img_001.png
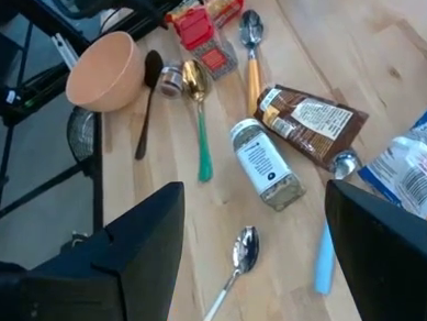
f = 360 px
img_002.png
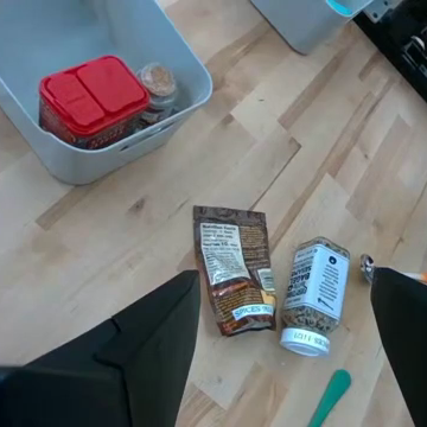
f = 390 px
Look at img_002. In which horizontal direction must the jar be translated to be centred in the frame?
Left
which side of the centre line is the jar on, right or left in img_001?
Right
